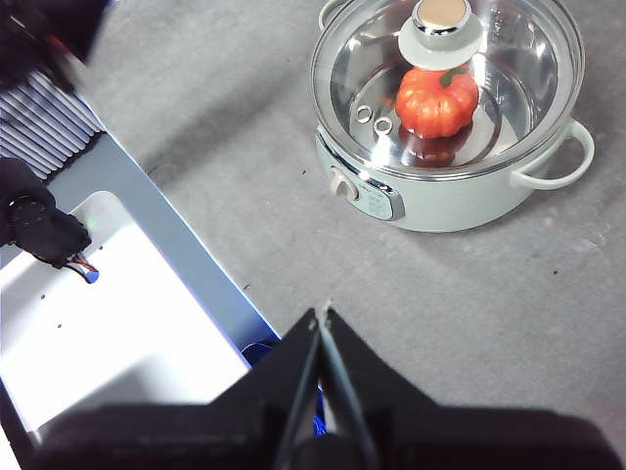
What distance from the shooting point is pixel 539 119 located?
0.393 meters

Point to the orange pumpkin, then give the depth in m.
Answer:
[437, 101], 0.426 m

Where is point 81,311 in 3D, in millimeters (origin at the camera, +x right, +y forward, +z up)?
(-288, 534, -94)

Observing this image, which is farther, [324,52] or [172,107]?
[172,107]

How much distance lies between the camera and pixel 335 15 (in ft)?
1.513

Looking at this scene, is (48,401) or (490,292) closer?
(490,292)

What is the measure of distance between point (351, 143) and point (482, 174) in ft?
0.386

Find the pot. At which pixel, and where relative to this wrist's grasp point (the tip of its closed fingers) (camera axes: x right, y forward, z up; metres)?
(461,196), offset (0.123, 0.253, 0.059)

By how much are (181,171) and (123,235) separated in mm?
110

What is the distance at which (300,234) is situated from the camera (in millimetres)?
521

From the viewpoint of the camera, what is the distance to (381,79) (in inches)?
20.38

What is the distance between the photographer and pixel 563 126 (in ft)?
1.201

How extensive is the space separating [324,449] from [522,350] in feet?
1.366

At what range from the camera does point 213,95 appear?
62.7cm

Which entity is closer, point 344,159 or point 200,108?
point 344,159

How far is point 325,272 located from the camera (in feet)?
1.633

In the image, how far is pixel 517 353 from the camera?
16.79 inches

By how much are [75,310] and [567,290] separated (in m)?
0.550

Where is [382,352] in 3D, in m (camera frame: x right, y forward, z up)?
(0.064, 0.454, -0.122)
